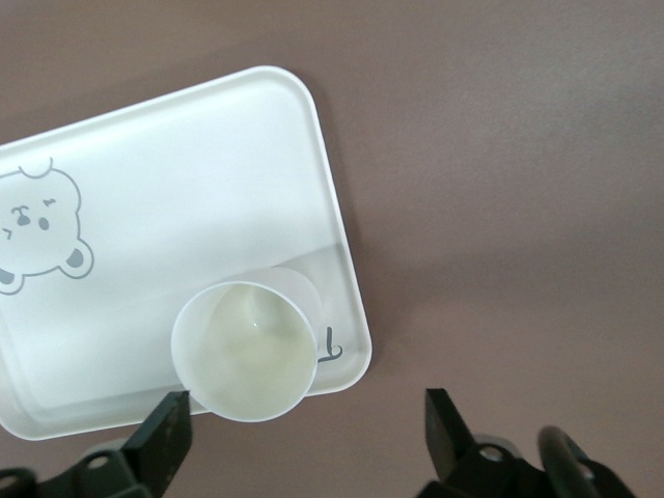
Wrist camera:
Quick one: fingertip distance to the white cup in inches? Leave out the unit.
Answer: 5.0
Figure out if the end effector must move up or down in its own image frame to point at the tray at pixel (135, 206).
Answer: up
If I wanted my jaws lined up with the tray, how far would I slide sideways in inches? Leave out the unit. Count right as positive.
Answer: -5.1
